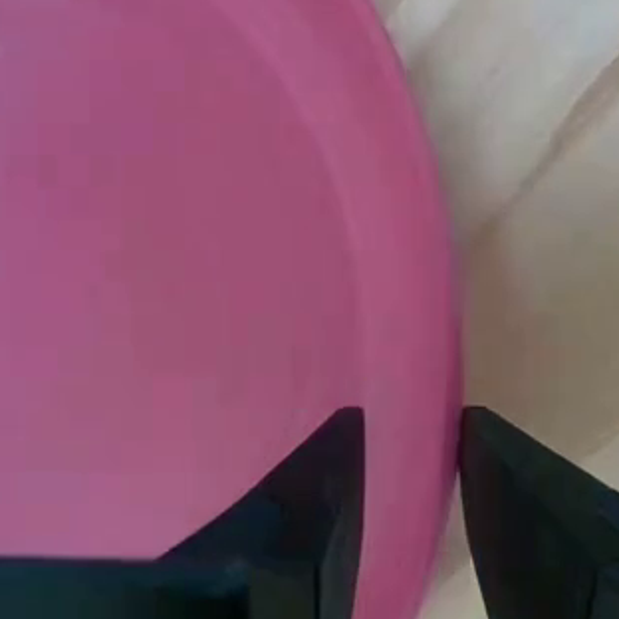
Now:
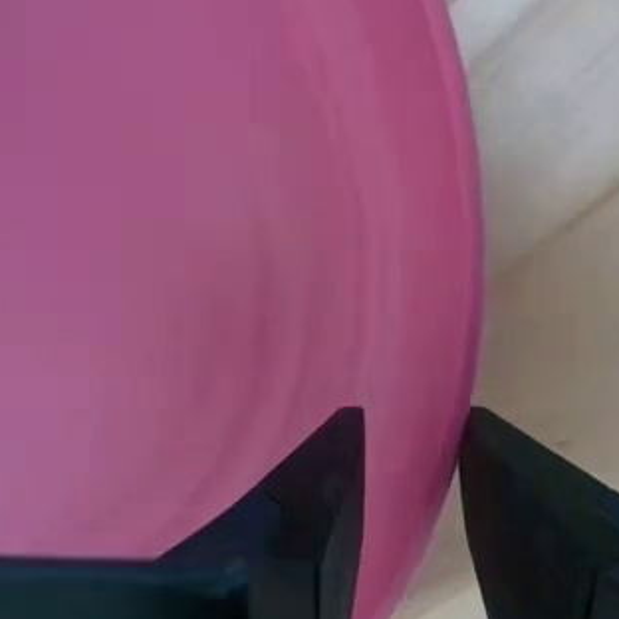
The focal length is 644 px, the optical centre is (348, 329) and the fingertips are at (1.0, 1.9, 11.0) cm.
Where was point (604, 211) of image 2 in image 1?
[524, 202]
